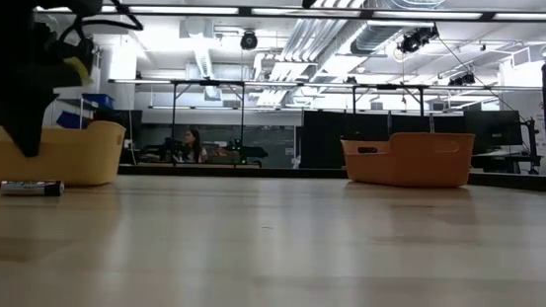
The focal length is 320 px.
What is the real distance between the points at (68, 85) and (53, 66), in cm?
2.1
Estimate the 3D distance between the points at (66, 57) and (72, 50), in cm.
1.1
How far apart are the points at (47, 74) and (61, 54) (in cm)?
8.3
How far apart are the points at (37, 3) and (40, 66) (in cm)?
7.8
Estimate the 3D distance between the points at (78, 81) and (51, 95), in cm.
5.9
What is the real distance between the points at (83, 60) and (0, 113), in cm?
10.4
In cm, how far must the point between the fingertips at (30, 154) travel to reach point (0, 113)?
5.8
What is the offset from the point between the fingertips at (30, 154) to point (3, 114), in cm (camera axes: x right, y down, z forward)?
-0.4, -4.4, -3.8
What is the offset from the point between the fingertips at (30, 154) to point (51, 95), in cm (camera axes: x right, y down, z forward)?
3.6, -6.6, -2.1
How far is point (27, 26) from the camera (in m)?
0.33
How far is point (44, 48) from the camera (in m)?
0.35
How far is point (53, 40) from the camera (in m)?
0.36
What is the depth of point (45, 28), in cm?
35.0
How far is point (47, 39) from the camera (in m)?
0.35
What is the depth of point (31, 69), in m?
0.28
